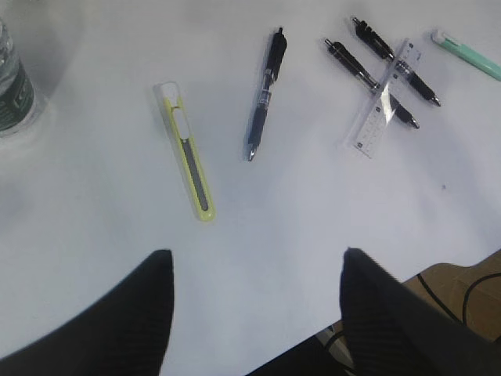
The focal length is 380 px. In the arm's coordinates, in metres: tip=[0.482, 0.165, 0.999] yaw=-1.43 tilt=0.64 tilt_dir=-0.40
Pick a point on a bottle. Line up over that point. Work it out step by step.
Bottle: pixel (18, 106)
Where the gripper would land: (160, 253)
Gap right in the image: about -0.106 m
Gap up in the image: about 0.100 m
Image right, in the arm's axes = (cos(yaw), sin(yaw)) = (cos(-1.43), sin(-1.43)) = (0.140, -0.990)
Image up, in the arm's axes = (-sin(yaw), cos(yaw)) = (0.990, 0.140)
Move = gap right * image right + gap up * image up = -0.106 * (0.140, -0.990) + 0.100 * (0.990, 0.140) = (0.084, 0.119) m
Target = tip + move = (0.482, 0.165) + (0.084, 0.119) = (0.566, 0.284) m
Length of the move = sqrt(0.084^2 + 0.119^2) = 0.146 m
Lined up before moving (within 0.02 m)? 0.146 >= 0.02, so no
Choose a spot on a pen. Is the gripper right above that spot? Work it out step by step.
Pen: pixel (279, 43)
Where the gripper would land: (160, 253)
Gap right in the image: about 0.109 m
Gap up in the image: about 0.211 m
Image right, in the arm's axes = (cos(yaw), sin(yaw)) = (cos(-1.43), sin(-1.43)) = (0.140, -0.990)
Image up, in the arm's axes = (-sin(yaw), cos(yaw)) = (0.990, 0.140)
Move = gap right * image right + gap up * image up = 0.109 * (0.140, -0.990) + 0.211 * (0.990, 0.140) = (0.224, -0.078) m
Target = tip + move = (0.482, 0.165) + (0.224, -0.078) = (0.706, 0.087) m
Length of the move = sqrt(0.224^2 + (-0.078)^2) = 0.237 m
Lined up (within 0.02 m)? 0.237 >= 0.02, so no
